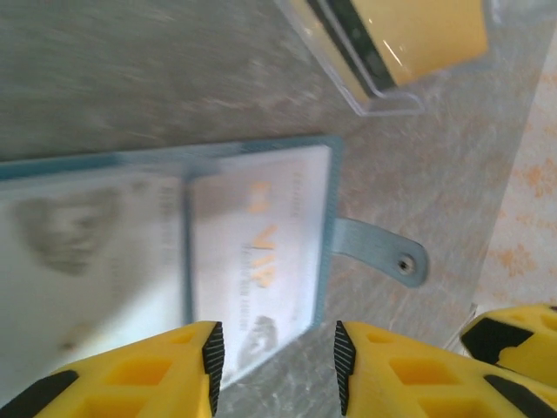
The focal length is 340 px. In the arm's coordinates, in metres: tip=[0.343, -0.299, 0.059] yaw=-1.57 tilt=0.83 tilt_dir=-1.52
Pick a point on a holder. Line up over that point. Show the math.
Holder: at (174, 162)
Where the gripper would land: (200, 283)
Error right in the picture ≈ -0.001 m
Error up in the picture ≈ 0.043 m
Picture right, in the arm's axes = (cos(yaw), sin(yaw)) = (cos(-1.57), sin(-1.57)) = (0.001, -1.000)
Picture up, in the arm's axes = (-sin(yaw), cos(yaw)) = (1.000, 0.001)
Move = error right * picture right + error up * picture up = -0.001 * (0.001, -1.000) + 0.043 * (1.000, 0.001) = (0.043, 0.001) m
Goal = tip + move = (0.343, -0.299) + (0.043, 0.001) = (0.386, -0.298) m
Distance to move = sqrt(0.043^2 + 0.001^2) = 0.043 m
Already lined up (within 0.02 m)? 0.043 >= 0.02, so no
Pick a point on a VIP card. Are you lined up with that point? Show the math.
VIP card: at (261, 261)
Where the gripper would land: (200, 283)
Error right in the picture ≈ 0.029 m
Error up in the picture ≈ -0.004 m
Picture right, in the arm's axes = (cos(yaw), sin(yaw)) = (cos(-1.57), sin(-1.57)) = (0.001, -1.000)
Picture up, in the arm's axes = (-sin(yaw), cos(yaw)) = (1.000, 0.001)
Move = error right * picture right + error up * picture up = 0.029 * (0.001, -1.000) + (-0.004) * (1.000, 0.001) = (-0.004, -0.029) m
Goal = tip + move = (0.343, -0.299) + (-0.004, -0.029) = (0.339, -0.328) m
Distance to move = sqrt((-0.004)^2 + (-0.029)^2) = 0.029 m
Lined up (within 0.02 m)? 0.029 >= 0.02, so no
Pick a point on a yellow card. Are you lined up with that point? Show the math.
Yellow card: at (426, 30)
Where the gripper would land: (200, 283)
Error right in the picture ≈ 0.094 m
Error up in the picture ≈ 0.079 m
Picture right, in the arm's axes = (cos(yaw), sin(yaw)) = (cos(-1.57), sin(-1.57)) = (0.001, -1.000)
Picture up, in the arm's axes = (-sin(yaw), cos(yaw)) = (1.000, 0.001)
Move = error right * picture right + error up * picture up = 0.094 * (0.001, -1.000) + 0.079 * (1.000, 0.001) = (0.079, -0.094) m
Goal = tip + move = (0.343, -0.299) + (0.079, -0.094) = (0.422, -0.393) m
Distance to move = sqrt(0.079^2 + (-0.094)^2) = 0.123 m
Lined up (within 0.02 m)? 0.123 >= 0.02, so no
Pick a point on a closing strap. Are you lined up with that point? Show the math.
Closing strap: at (383, 252)
Where the gripper would land: (200, 283)
Error right in the picture ≈ 0.085 m
Error up in the picture ≈ -0.016 m (measured parallel to the ground, though from here the point appears above the landing spot)
Picture right, in the arm's axes = (cos(yaw), sin(yaw)) = (cos(-1.57), sin(-1.57)) = (0.001, -1.000)
Picture up, in the arm's axes = (-sin(yaw), cos(yaw)) = (1.000, 0.001)
Move = error right * picture right + error up * picture up = 0.085 * (0.001, -1.000) + (-0.016) * (1.000, 0.001) = (-0.016, -0.085) m
Goal = tip + move = (0.343, -0.299) + (-0.016, -0.085) = (0.327, -0.384) m
Distance to move = sqrt((-0.016)^2 + (-0.085)^2) = 0.086 m
Lined up (within 0.02 m)? 0.086 >= 0.02, so no
